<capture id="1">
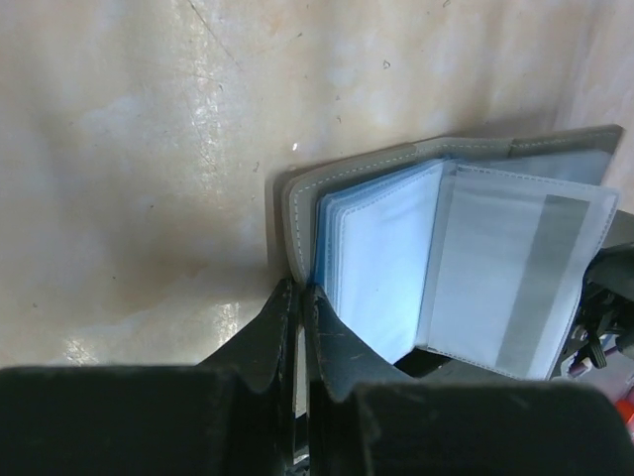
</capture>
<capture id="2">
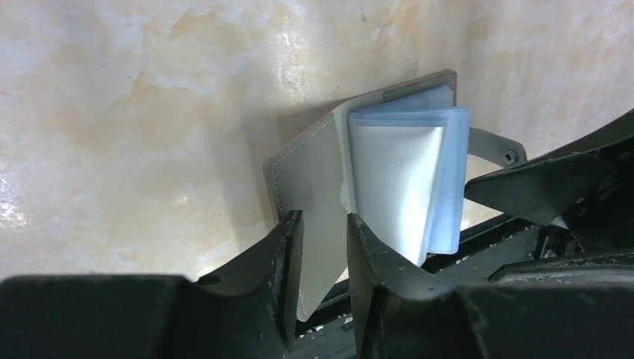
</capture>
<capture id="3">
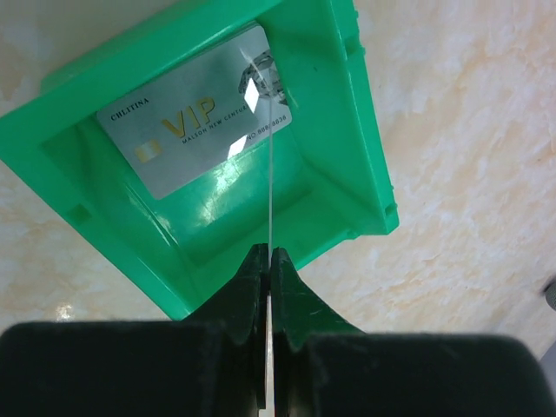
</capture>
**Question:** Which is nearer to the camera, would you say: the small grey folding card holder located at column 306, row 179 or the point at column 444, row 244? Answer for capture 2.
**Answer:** In the comparison between the small grey folding card holder located at column 306, row 179 and the point at column 444, row 244, the closer to the camera is the small grey folding card holder located at column 306, row 179.

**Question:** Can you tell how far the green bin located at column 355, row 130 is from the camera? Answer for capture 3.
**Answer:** The green bin located at column 355, row 130 sits 160 millimetres from the camera.

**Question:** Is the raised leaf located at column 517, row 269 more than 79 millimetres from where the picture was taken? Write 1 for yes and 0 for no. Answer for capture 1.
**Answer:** 1

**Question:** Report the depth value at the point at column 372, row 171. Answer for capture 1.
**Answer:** The point at column 372, row 171 is at a depth of 147 millimetres.

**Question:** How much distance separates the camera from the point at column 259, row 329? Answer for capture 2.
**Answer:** The distance between the lens and the point at column 259, row 329 is 58 millimetres.

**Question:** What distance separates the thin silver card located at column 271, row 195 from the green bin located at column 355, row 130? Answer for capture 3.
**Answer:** Measured point to point, the thin silver card located at column 271, row 195 and the green bin located at column 355, row 130 are 96 millimetres apart.

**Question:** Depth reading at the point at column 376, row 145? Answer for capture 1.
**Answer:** The point at column 376, row 145 is at a depth of 146 millimetres.

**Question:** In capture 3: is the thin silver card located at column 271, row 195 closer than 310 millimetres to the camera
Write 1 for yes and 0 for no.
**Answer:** 1

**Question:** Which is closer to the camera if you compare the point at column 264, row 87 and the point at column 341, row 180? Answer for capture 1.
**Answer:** Of the two, the point at column 264, row 87 and the point at column 341, row 180, the one nearest the camera is the point at column 264, row 87.

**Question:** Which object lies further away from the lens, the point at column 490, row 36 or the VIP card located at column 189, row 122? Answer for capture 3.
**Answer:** Looking at the point at column 490, row 36 and the VIP card located at column 189, row 122, the one further back is the point at column 490, row 36.

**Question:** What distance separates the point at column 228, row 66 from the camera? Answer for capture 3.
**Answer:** The point at column 228, row 66 is at a depth of 174 millimetres.

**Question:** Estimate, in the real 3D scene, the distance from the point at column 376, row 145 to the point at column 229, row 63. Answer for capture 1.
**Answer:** Measured point to point, the point at column 376, row 145 and the point at column 229, row 63 are 60 millimetres apart.

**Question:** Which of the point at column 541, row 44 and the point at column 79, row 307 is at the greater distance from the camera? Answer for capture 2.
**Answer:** Between the point at column 541, row 44 and the point at column 79, row 307, the greater distance from the camera belongs to the point at column 541, row 44.

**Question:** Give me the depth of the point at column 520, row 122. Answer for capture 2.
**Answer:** The depth of the point at column 520, row 122 is 269 millimetres.

